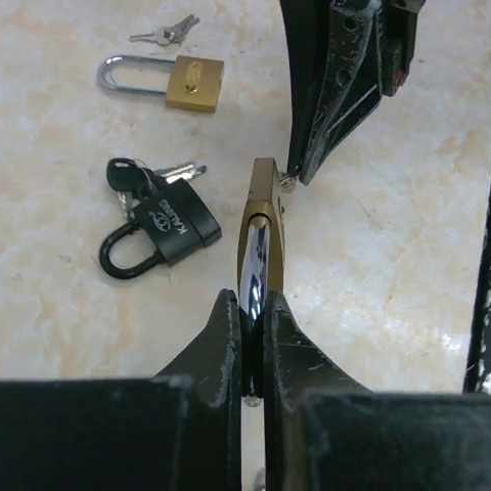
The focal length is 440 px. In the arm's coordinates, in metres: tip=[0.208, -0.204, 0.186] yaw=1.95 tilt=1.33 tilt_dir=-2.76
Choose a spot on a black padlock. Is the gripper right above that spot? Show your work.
Black padlock: at (174, 219)
Where the gripper would land: (255, 302)
Gap right in the image ~ -0.061 m
Gap up in the image ~ 0.115 m
Image right, in the arm's axes = (cos(yaw), sin(yaw)) = (cos(1.95), sin(1.95)) = (-0.370, 0.929)
Image up, in the arm's axes = (-sin(yaw), cos(yaw)) = (-0.929, -0.370)
Move = gap right * image right + gap up * image up = -0.061 * (-0.370, 0.929) + 0.115 * (-0.929, -0.370) = (-0.084, -0.099) m
Goal = tip + move = (0.208, -0.204) + (-0.084, -0.099) = (0.124, -0.303) m
Distance to move = sqrt((-0.084)**2 + (-0.099)**2) = 0.130 m
Lined up (within 0.02 m)? 0.130 >= 0.02, so no
